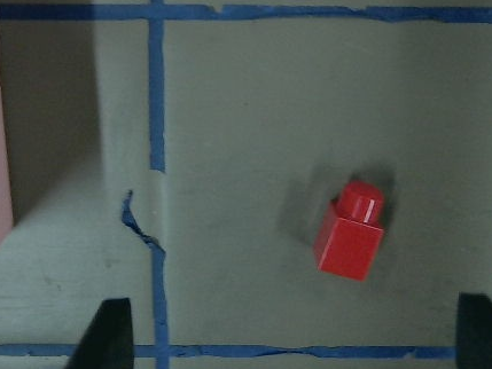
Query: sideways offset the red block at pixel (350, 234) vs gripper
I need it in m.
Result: 0.048 m to the right
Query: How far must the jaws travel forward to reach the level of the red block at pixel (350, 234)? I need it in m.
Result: 0.167 m
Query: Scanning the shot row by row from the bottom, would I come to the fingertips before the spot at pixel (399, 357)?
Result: no
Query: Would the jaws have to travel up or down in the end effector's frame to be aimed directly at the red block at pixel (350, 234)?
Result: down
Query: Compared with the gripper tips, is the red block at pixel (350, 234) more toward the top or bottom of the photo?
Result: top
